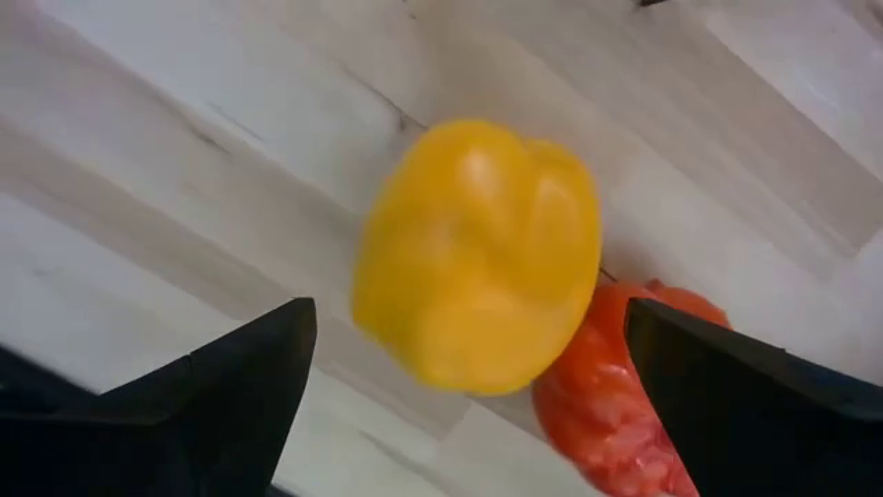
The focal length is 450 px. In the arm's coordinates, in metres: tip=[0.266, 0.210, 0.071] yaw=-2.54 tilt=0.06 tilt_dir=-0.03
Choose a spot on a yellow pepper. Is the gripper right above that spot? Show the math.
Yellow pepper: pixel (475, 256)
Where the gripper would land: (481, 292)
Error right in the picture ≈ -0.002 m
Error up in the picture ≈ 0.010 m
Picture right, in the arm's axes = (cos(yaw), sin(yaw)) = (cos(-2.54), sin(-2.54)) = (-0.824, -0.566)
Picture up, in the arm's axes = (-sin(yaw), cos(yaw)) = (0.566, -0.824)
Move = error right × picture right + error up × picture up = -0.002 × (-0.824, -0.566) + 0.010 × (0.566, -0.824) = (0.007, -0.007) m
New position = tip + move = (0.266, 0.210) + (0.007, -0.007) = (0.273, 0.203) m
Distance to move = √(0.007² + (-0.007)²) = 0.010 m
Lined up (within 0.02 m)? 0.010 < 0.02, so yes
